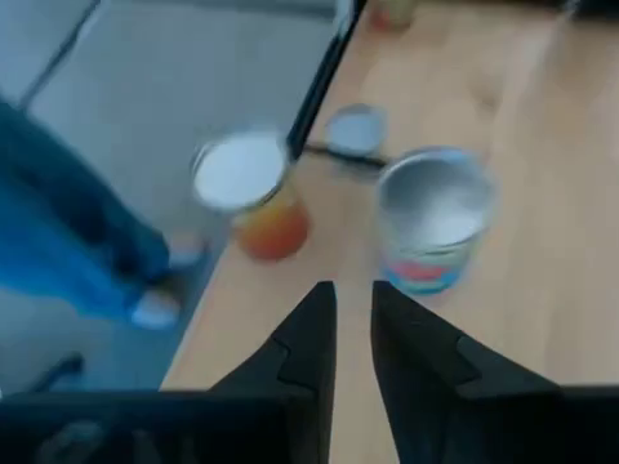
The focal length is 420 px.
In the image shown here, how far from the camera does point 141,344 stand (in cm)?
138.6

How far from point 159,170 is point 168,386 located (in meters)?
1.468

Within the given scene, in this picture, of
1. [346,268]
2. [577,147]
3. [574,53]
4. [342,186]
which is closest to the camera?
[346,268]

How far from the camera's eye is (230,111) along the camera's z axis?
1.724 meters

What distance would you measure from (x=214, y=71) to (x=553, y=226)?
167.9 centimetres

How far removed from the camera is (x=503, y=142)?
1.749 ft

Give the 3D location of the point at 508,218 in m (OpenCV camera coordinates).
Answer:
(0.234, -0.016, 0.491)

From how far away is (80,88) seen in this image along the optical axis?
1.944m

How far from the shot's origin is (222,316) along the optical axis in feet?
1.116

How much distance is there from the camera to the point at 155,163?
1687 millimetres

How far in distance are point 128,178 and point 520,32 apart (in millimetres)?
1485

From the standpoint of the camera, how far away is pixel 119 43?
2035mm

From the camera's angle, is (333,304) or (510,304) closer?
(333,304)

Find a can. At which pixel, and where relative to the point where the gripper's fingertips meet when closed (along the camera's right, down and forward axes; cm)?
[433, 221], offset (6.1, -2.5, 13.8)

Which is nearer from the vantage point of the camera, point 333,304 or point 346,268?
point 333,304

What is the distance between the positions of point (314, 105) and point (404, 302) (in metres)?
0.551

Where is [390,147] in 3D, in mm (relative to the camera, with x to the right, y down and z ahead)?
(107, -112, 559)

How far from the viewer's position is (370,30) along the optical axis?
655 mm
